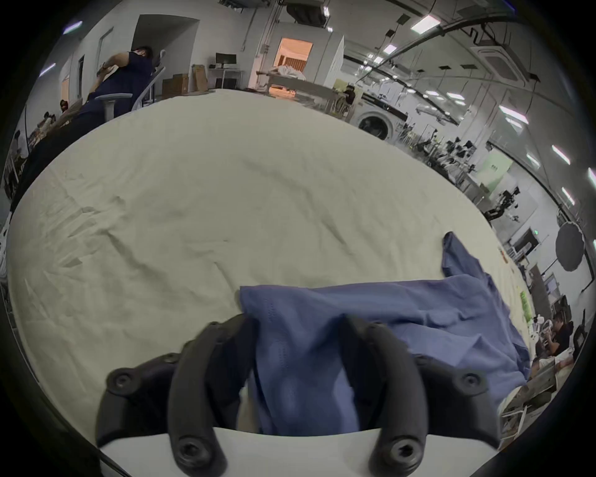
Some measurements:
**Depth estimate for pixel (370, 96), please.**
4.5 feet.

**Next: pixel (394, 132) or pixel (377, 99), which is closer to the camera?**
Pixel (377, 99).

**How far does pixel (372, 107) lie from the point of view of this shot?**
4.8 feet.

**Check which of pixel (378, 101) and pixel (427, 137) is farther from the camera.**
Pixel (427, 137).

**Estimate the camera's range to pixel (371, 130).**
5.6 feet.

